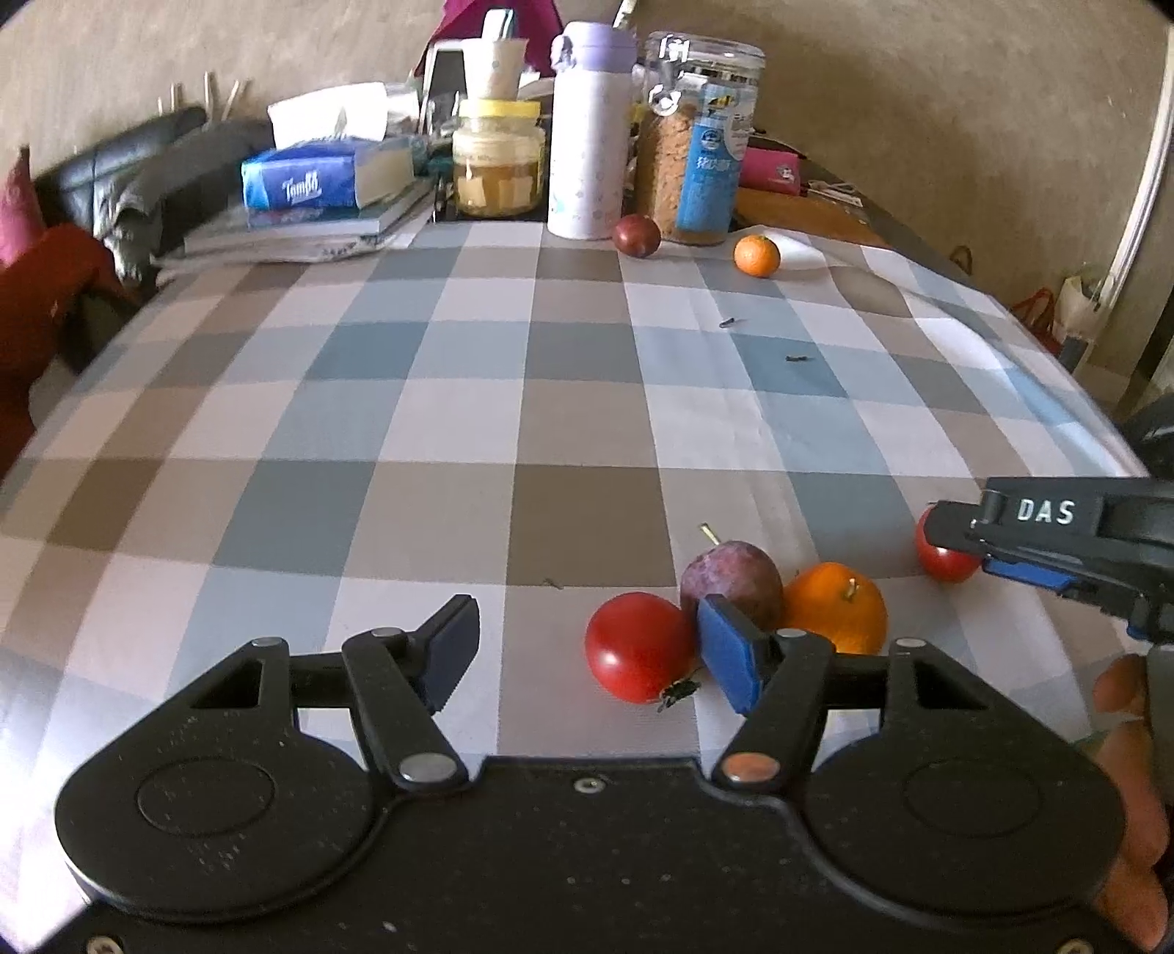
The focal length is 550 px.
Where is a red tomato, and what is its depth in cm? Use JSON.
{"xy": [642, 643], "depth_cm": 15.3}
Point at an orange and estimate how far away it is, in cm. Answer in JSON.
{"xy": [756, 256], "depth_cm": 39.7}
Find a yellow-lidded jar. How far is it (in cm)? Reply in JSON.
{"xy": [499, 147], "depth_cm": 41.7}
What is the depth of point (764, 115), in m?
1.245
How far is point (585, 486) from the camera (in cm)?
23.3
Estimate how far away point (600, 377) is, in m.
0.290
